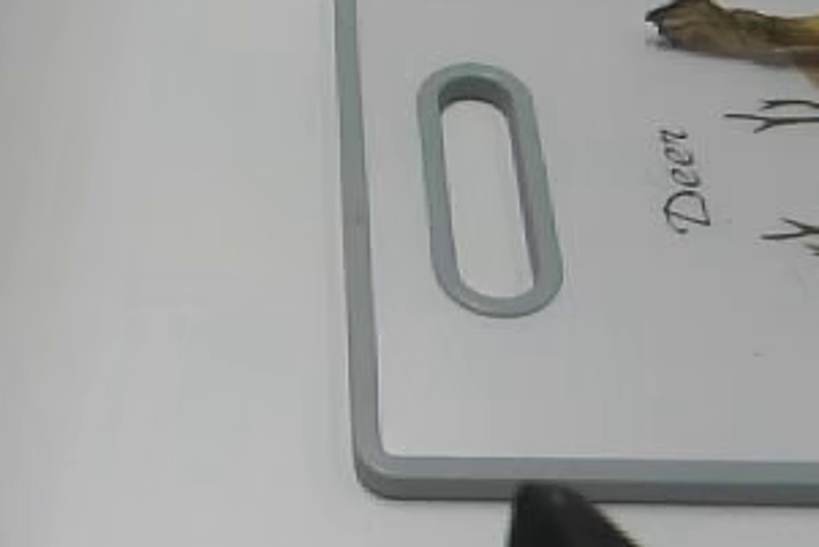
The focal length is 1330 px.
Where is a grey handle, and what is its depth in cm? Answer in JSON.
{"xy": [491, 85], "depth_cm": 47.5}
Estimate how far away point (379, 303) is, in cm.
41.5
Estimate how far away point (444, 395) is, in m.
0.393
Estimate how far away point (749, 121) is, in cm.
45.8
